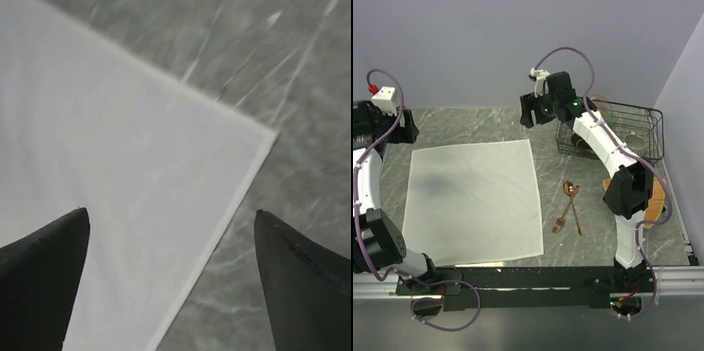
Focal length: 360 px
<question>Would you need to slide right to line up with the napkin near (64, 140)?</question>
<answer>nope</answer>
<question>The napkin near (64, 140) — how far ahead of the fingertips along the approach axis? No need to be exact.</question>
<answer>200 mm</answer>
